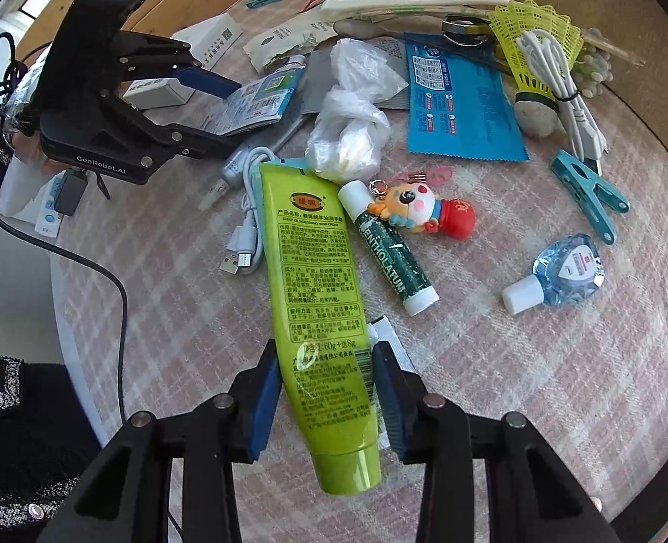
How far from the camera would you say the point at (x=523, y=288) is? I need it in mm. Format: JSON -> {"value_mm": 104}
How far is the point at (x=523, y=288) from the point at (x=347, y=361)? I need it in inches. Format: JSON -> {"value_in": 3.2}
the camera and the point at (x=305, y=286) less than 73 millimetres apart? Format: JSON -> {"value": false}
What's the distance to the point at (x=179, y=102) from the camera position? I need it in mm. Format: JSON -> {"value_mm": 223}
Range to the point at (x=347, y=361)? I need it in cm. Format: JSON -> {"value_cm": 10.9}
